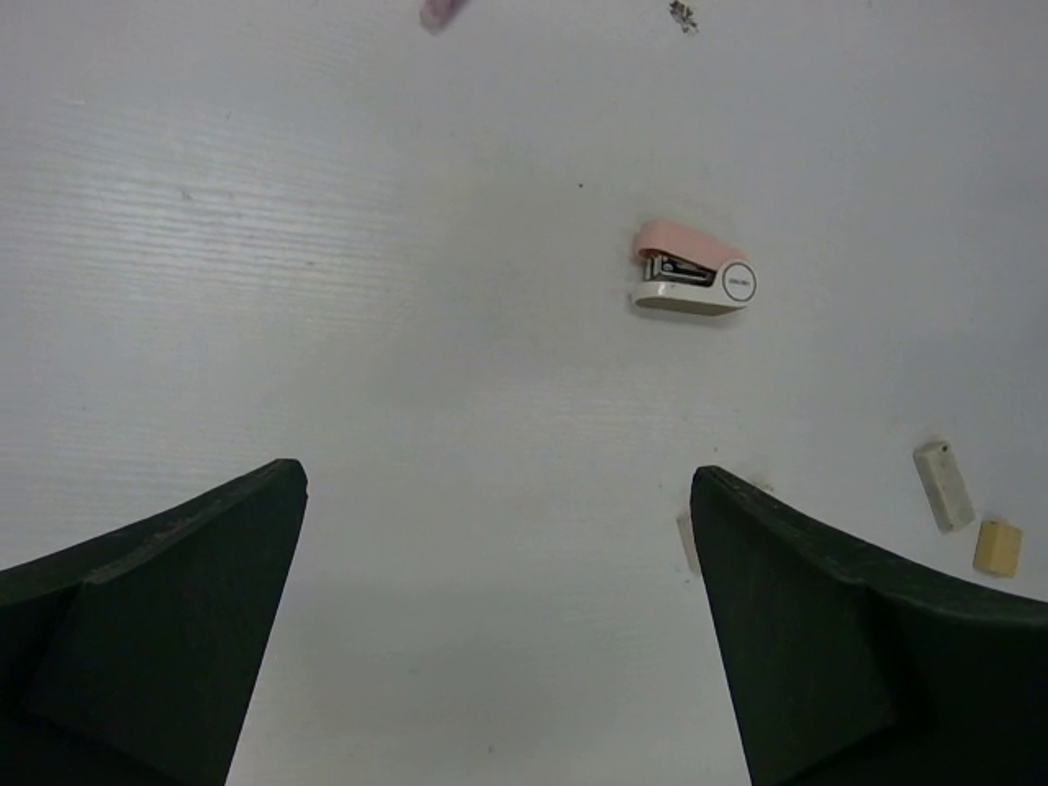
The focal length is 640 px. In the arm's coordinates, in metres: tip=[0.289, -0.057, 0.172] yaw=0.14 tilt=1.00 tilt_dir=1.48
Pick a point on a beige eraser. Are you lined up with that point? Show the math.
Beige eraser: at (999, 547)
Spot straight below the gripper: (393, 464)
Error right in the image ≈ 0.382 m
Error up in the image ≈ -0.055 m
Image right, in the arm's axes = (cos(yaw), sin(yaw)) = (cos(0.14), sin(0.14)) = (0.990, 0.140)
Image up, in the arm's axes = (-sin(yaw), cos(yaw)) = (-0.140, 0.990)
Move = error right × image right + error up × image up = 0.382 × (0.990, 0.140) + (-0.055) × (-0.140, 0.990) = (0.386, -0.001) m
New position = tip + move = (0.289, -0.057) + (0.386, -0.001) = (0.675, -0.058) m
Distance to move = √(0.386² + (-0.001)²) = 0.386 m
Lined up (within 0.02 m)? 0.386 ≥ 0.02, so no
